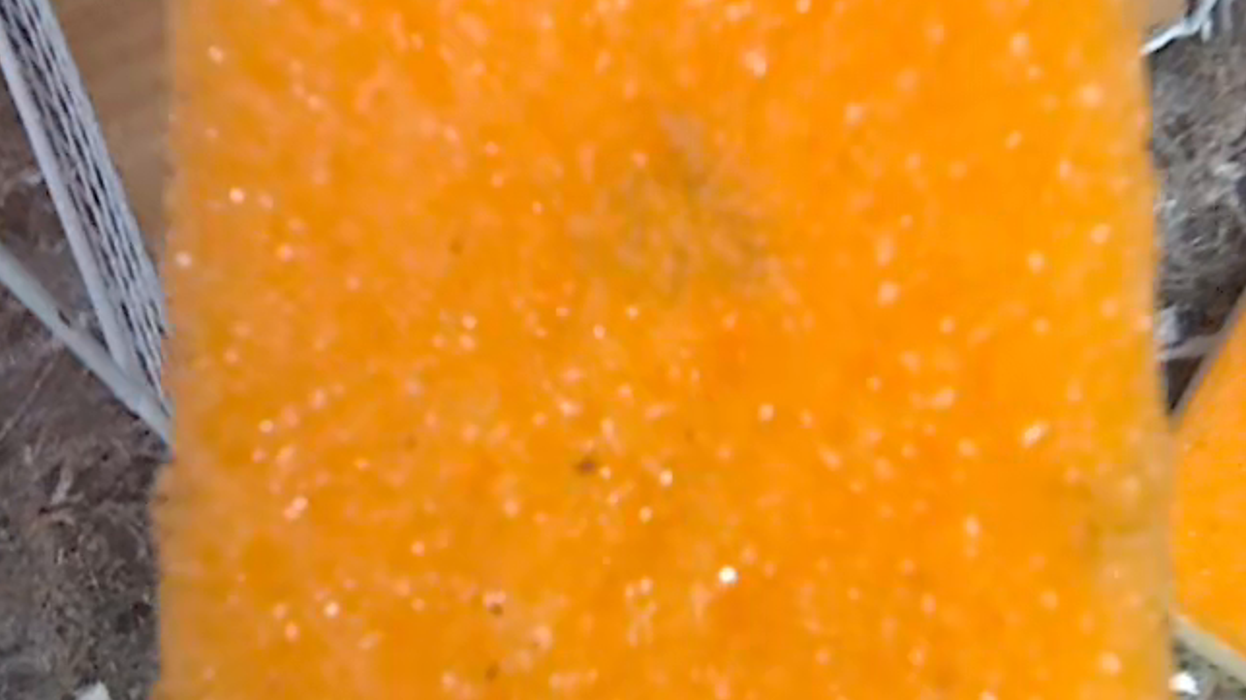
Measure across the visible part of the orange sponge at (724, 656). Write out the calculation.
Actual size ≈ 6.4 cm
Edges: (161, 656), (1167, 656)
Size in pixels = 1167 − 161 = 1006 px
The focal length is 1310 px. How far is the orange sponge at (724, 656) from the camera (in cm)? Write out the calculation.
Depth = focal length × actual size ÷ size in pixels = 1310 × 6.4 ÷ 1006 = 8.3 cm
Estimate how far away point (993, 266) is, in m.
0.08
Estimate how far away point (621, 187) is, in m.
0.09
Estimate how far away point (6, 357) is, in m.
0.37
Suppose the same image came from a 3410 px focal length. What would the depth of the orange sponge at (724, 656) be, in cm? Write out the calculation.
Depth = focal length × actual size ÷ size in pixels = 3410 × 6.4 ÷ 1006 = 21.7 cm
